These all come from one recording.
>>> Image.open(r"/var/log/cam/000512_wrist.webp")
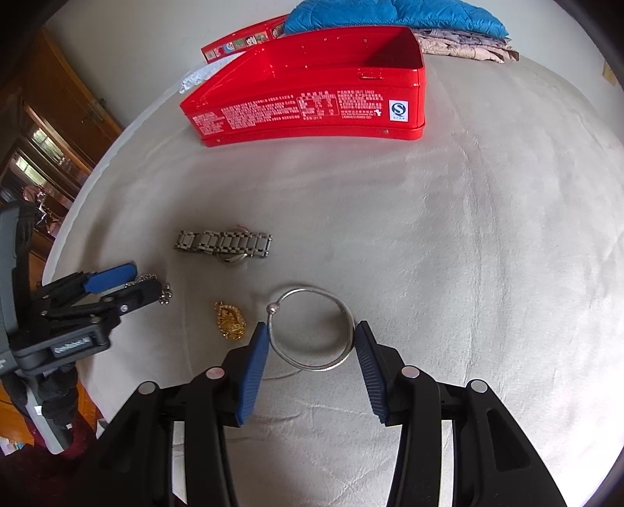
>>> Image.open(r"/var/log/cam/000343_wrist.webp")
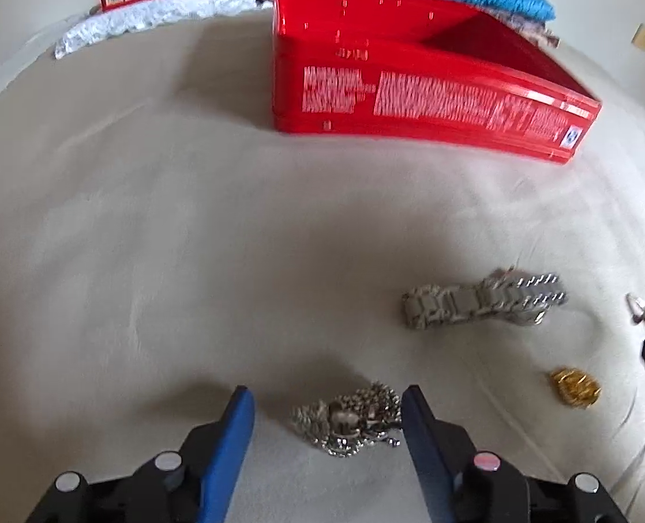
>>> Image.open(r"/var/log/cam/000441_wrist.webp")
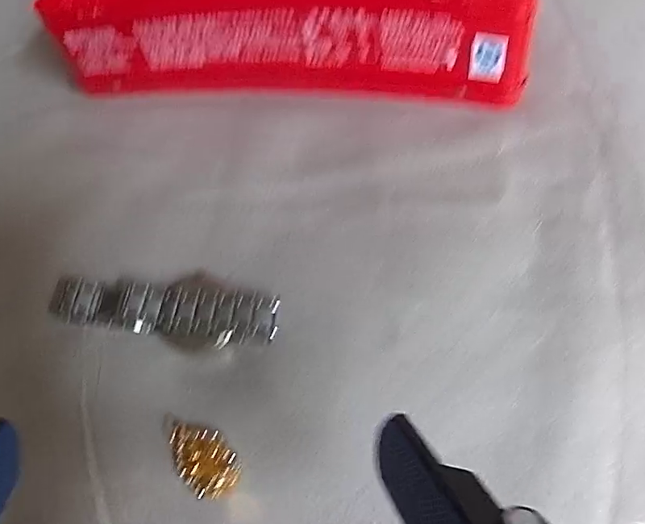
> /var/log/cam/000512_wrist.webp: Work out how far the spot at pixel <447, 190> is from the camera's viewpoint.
Around 5.7 inches
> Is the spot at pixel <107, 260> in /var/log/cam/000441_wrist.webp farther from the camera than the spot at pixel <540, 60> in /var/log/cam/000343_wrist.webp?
Nope
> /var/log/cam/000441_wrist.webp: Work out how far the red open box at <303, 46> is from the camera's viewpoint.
Around 8.3 inches
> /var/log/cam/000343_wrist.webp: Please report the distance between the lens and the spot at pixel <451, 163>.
Around 8.5 inches
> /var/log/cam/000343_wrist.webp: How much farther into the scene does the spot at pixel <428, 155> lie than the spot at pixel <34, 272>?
Around 2.8 inches
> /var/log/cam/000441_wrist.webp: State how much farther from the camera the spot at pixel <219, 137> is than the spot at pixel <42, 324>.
Around 1.6 inches
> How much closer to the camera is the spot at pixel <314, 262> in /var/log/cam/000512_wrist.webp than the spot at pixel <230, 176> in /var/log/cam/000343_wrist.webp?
1.7 inches
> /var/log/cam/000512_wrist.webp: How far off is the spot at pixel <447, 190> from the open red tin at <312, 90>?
Around 5.1 inches
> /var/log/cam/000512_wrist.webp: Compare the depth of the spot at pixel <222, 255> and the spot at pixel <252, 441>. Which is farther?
The spot at pixel <222, 255>
